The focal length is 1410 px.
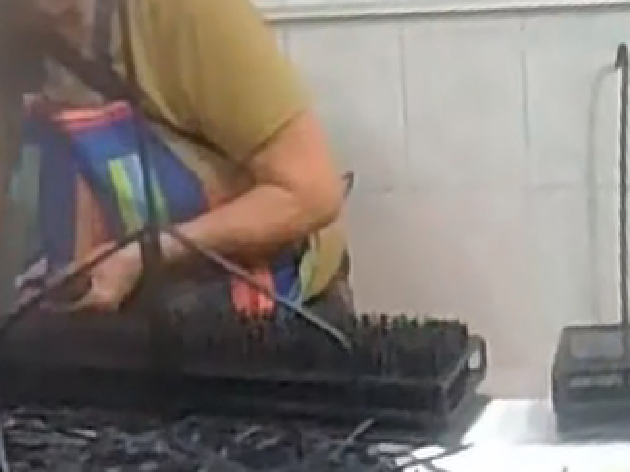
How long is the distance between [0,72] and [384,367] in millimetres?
586

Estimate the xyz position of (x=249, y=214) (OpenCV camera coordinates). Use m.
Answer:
(-0.072, -0.023, 1.556)

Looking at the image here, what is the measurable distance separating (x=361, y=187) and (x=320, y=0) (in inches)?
11.56

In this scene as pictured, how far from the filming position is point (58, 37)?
1608 mm

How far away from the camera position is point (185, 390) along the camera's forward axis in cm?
144.4

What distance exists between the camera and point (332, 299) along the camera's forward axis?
174.7 centimetres

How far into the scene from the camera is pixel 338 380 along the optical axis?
4.647ft

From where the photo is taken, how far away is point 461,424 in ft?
4.475

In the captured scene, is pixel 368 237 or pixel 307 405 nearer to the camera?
pixel 307 405

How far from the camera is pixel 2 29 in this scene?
1.621 m

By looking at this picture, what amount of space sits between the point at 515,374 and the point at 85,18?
0.891 meters

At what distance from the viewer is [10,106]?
1656 millimetres

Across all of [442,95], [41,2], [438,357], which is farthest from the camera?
[442,95]

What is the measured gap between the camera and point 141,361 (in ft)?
4.821

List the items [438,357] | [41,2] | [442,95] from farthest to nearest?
[442,95] → [41,2] → [438,357]

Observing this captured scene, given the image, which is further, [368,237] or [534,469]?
[368,237]

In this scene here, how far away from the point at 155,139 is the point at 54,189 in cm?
14.8

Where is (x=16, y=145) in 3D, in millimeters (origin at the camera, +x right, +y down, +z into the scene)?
(-348, -105, 1665)

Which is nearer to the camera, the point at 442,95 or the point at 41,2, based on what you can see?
the point at 41,2

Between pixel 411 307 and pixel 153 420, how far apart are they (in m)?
0.849

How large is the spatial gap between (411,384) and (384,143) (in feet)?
2.724

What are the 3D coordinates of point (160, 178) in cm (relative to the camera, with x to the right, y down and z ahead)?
(-17.2, -6.4, 159.1)

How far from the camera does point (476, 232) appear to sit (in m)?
2.119
